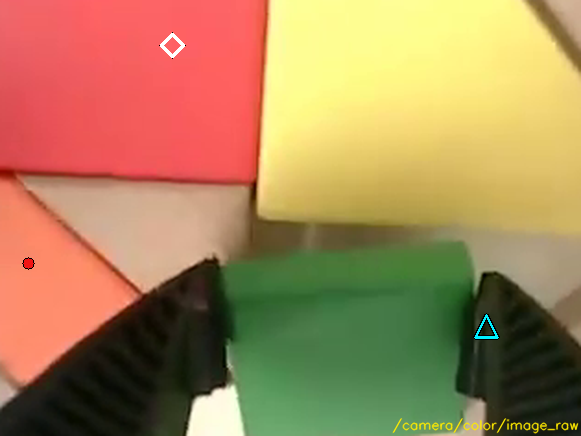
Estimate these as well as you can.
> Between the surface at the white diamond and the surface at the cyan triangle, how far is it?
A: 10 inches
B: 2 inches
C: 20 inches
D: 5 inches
B: 2 inches
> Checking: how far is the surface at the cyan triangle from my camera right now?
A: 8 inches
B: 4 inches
B: 4 inches
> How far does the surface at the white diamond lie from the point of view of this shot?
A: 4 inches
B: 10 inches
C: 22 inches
A: 4 inches
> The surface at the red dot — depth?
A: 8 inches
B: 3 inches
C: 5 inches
C: 5 inches
